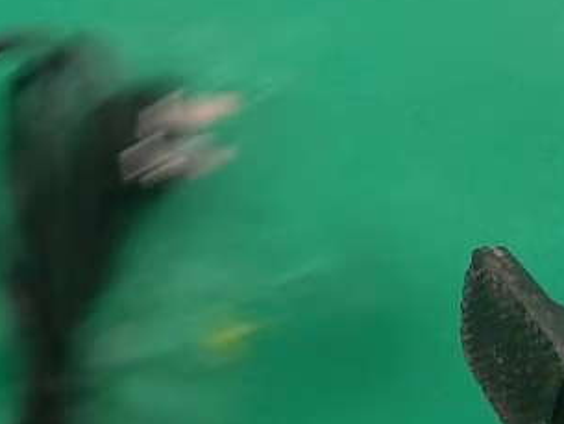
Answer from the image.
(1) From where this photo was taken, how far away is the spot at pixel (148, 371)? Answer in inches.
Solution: It's 9.5 in away.
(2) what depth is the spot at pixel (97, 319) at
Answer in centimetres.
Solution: Looks like 24.3 cm.
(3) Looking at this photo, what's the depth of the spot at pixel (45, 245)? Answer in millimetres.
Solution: Depth: 245 mm.
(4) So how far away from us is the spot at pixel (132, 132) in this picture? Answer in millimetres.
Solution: 254 mm.
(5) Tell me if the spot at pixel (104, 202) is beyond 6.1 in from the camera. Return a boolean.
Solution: true
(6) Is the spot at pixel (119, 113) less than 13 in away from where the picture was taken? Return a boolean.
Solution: true
